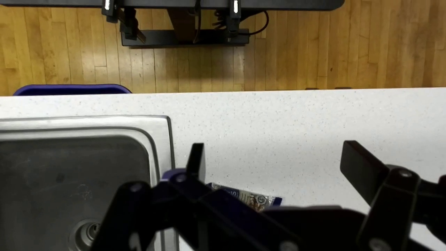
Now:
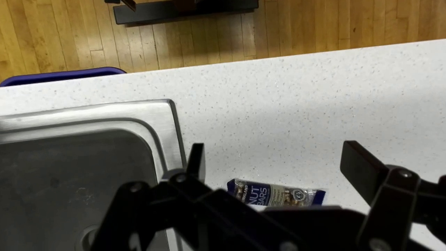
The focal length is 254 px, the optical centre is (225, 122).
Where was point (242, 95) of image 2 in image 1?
[222, 118]
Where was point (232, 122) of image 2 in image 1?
[214, 137]
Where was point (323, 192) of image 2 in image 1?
[280, 199]
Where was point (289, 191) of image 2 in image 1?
[253, 196]
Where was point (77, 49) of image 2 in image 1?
[83, 63]
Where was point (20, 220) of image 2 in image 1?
[24, 209]
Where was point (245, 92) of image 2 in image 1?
[225, 115]
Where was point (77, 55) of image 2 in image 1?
[82, 69]
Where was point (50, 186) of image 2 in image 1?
[56, 180]
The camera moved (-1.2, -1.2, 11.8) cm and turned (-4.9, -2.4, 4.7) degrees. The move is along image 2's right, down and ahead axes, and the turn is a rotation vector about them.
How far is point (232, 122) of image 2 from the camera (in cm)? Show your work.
Same point in image 1: (214, 137)
Lens distortion: small
Without the rotation = (214, 137) rotated by (4.9, 2.4, -4.7) degrees = (225, 116)
Disparity in x = 225 - 232 = -7 px, too small to triangulate
Estimated depth ≈ 39.1 cm
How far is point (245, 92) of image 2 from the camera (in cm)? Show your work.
Same point in image 1: (225, 115)
Lens distortion: small
Without the rotation = (225, 115) rotated by (4.9, 2.4, -4.7) degrees = (234, 93)
Disparity in x = 234 - 245 = -11 px
Pixels from centre = 234 - 225 = 9 px
Depth = (focal length · move right - pixels from centre · move ahead) / disparity = (254 · (-1.2) - 9 · 11.8) / (-11) = (-304.8 - 106.2) / (-11) = -411 / (-11) = 37.4 cm
